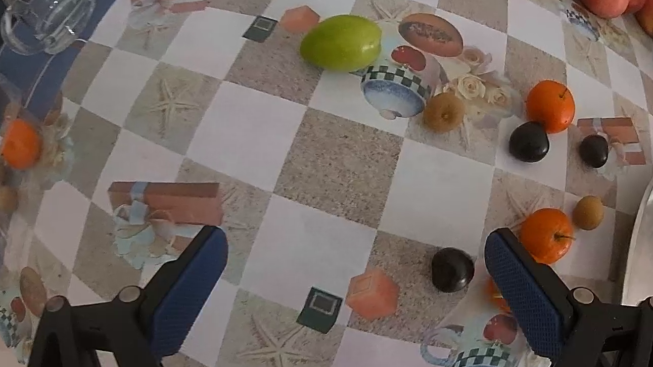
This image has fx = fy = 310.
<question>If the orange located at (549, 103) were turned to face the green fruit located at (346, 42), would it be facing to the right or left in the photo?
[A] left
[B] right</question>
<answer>A</answer>
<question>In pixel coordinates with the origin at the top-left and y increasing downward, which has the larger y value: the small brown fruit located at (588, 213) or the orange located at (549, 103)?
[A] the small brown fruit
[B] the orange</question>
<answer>A</answer>
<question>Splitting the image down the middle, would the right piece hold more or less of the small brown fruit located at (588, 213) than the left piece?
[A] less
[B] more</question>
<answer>B</answer>
